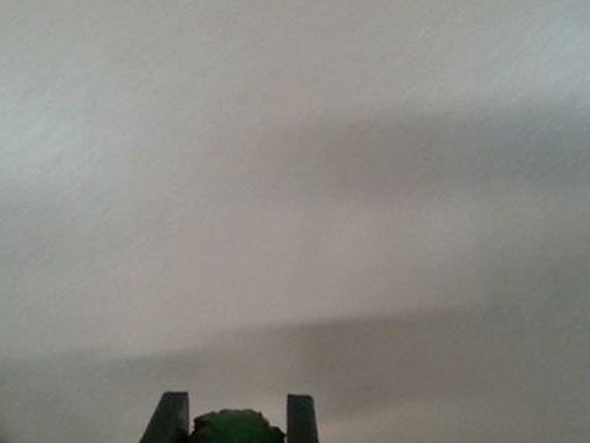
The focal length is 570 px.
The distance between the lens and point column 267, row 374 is 224 mm.
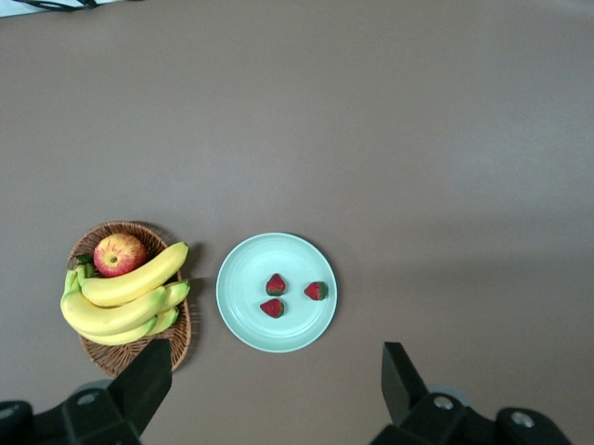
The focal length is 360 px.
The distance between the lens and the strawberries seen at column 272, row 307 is 578 mm.
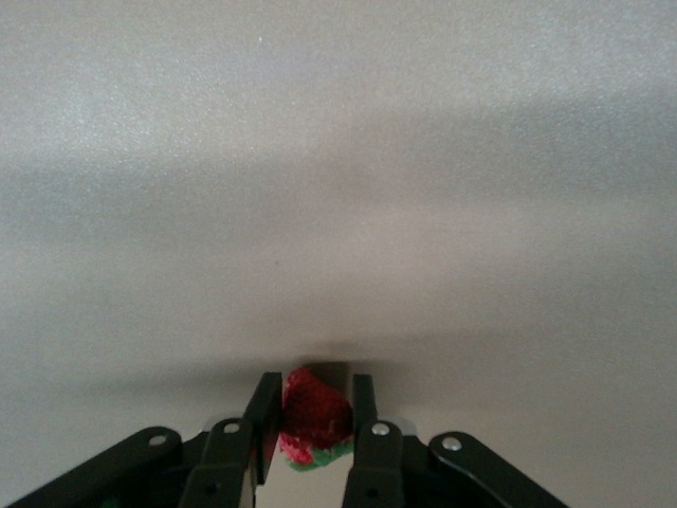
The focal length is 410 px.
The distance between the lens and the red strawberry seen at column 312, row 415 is 144 mm.
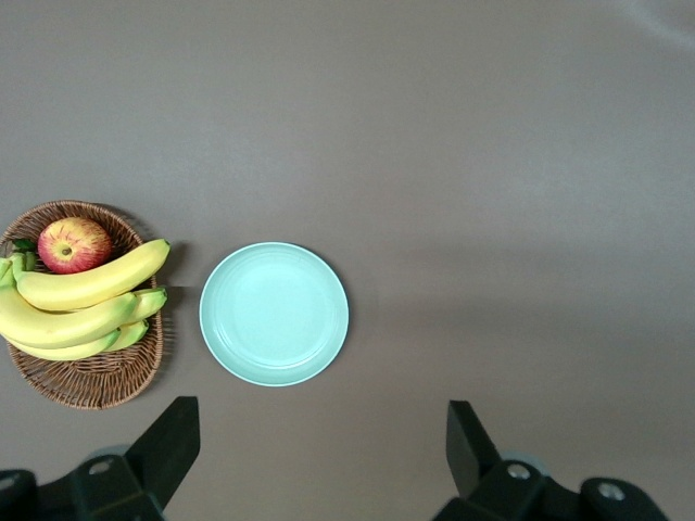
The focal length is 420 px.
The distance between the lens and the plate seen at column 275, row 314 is 580 mm.
